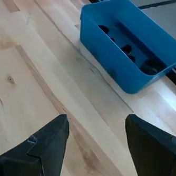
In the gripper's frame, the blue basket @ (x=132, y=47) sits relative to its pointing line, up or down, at 0.02 m up.
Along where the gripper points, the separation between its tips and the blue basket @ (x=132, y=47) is 0.26 m.
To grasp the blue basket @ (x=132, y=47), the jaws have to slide right.
